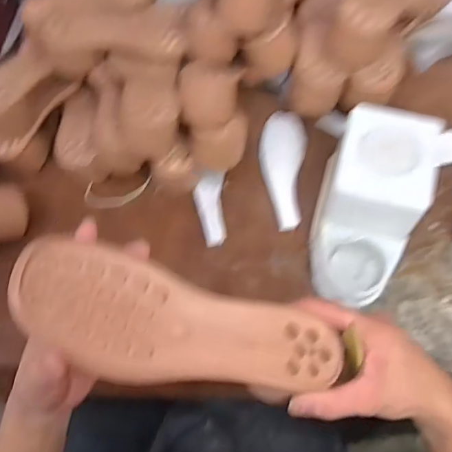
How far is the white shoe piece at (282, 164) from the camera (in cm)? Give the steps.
Opposite edges: (289, 112), (280, 231)
Actual size ≈ 15.7 cm
Size in pixels = √((289 − 280)² + (231 − 112)²) = 119 px
Focal length ≈ 480 px
Distance = focal length × actual size / size in pixels = 480 × 15.7 / 119 = 63.3 cm
